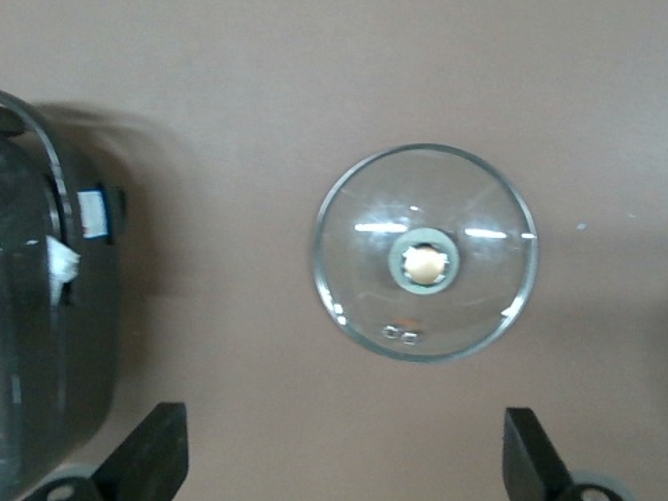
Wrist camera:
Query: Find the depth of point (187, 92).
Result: 596 mm
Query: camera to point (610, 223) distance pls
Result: 556 mm
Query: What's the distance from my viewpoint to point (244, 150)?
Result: 598 mm
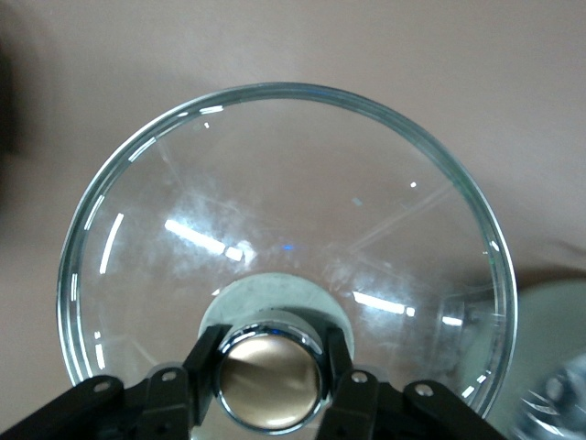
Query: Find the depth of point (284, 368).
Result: 135 mm
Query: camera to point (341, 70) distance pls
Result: 400 mm
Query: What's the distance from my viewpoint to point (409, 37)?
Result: 381 mm
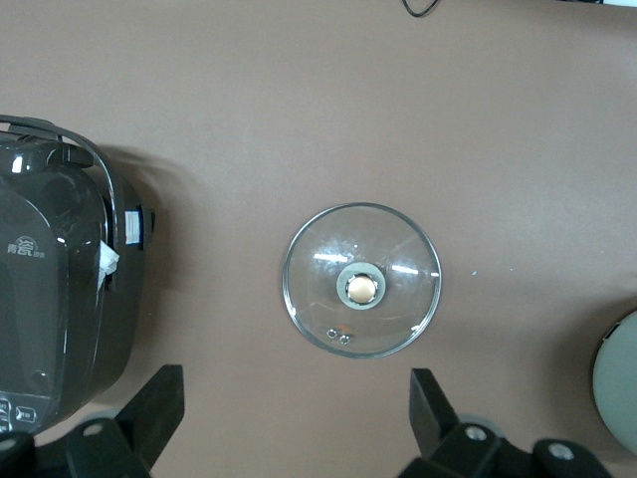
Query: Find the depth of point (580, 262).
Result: 574 mm
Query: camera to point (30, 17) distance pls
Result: 596 mm
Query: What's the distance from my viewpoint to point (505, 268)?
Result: 581 mm
